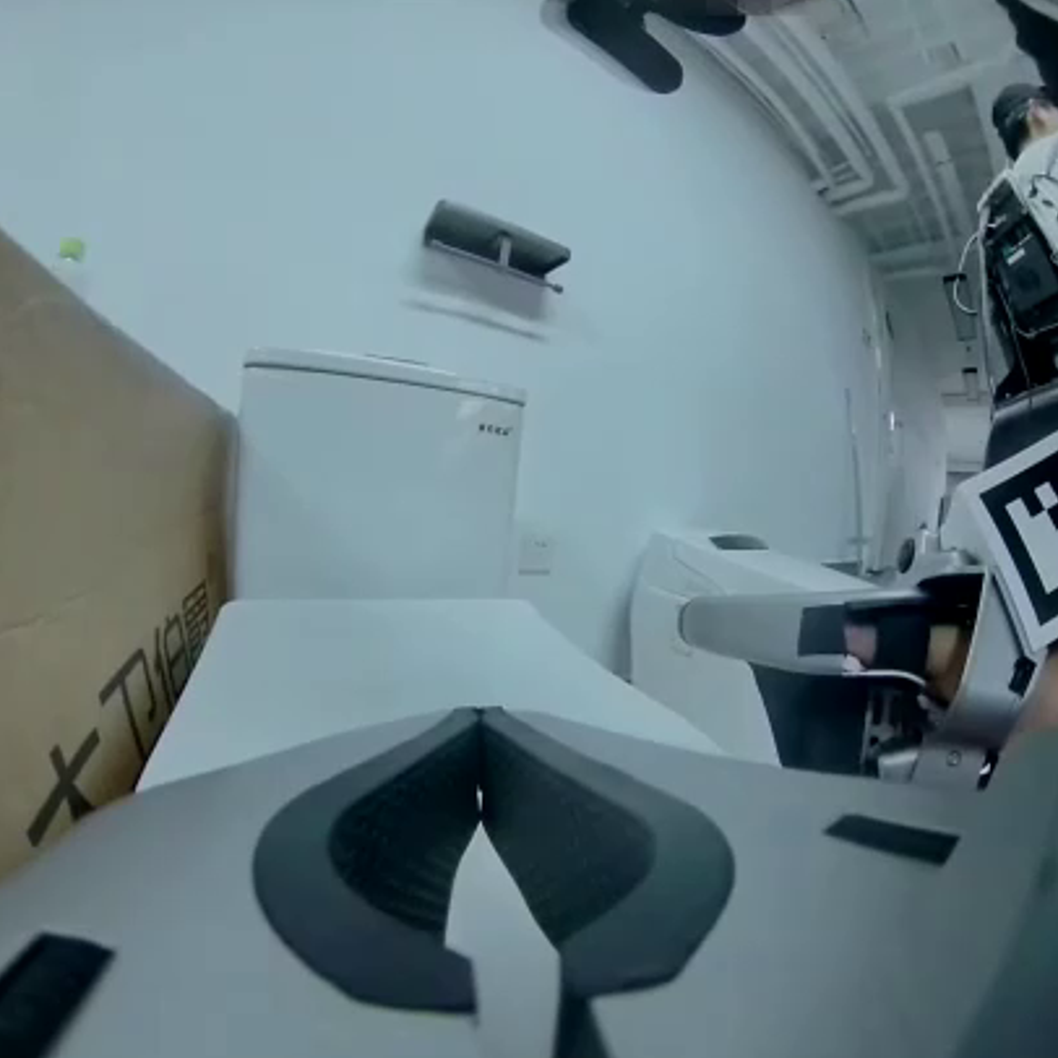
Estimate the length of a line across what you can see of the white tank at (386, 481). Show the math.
True size ≈ 33.6 cm
Endpoints: (239, 472), (514, 490)
Apparent size = √((514 - 239)² + (490 - 472)²) = 276 px
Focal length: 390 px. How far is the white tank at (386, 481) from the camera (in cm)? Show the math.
Distance from the camera = focal length · true size / apparent size = 390 · 33.6 / 276 = 47.5 cm
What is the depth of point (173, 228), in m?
0.49
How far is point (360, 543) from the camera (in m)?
0.45
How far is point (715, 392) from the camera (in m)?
1.04
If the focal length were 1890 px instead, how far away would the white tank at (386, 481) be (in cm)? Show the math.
Distance from the camera = focal length · true size / apparent size = 1890 · 33.6 / 276 = 230.1 cm
